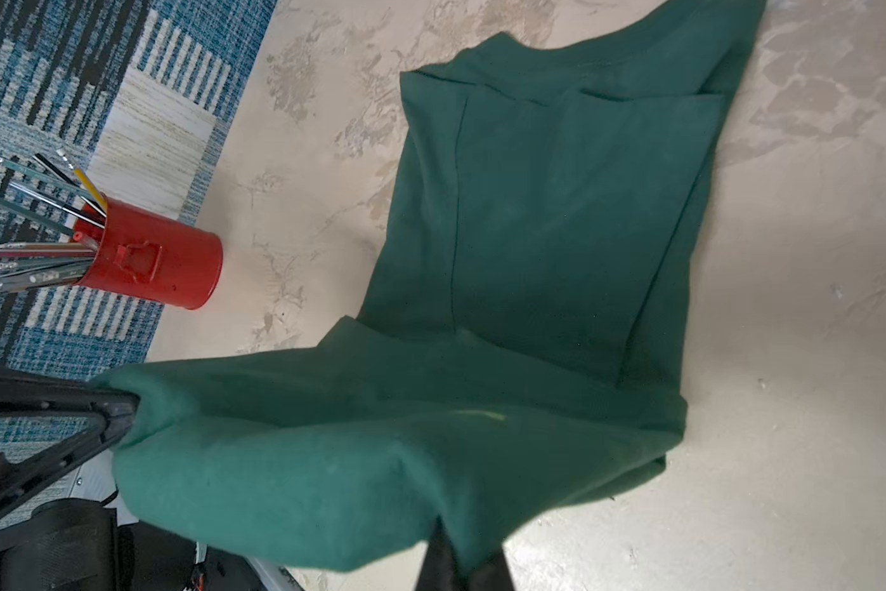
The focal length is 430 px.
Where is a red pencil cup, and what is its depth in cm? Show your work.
Pixel: (156, 261)
Edges: (136, 296), (155, 214)
Span in pixels = sqrt((155 - 136)**2 + (296 - 214)**2) = 84 px
Real span ~ 8.3 cm
Depth = focal length * real span / span in pixels = 430 * 8.3 / 84 = 42.5 cm
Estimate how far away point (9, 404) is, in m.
0.175
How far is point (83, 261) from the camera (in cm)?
40.4
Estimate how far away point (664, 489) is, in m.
0.226
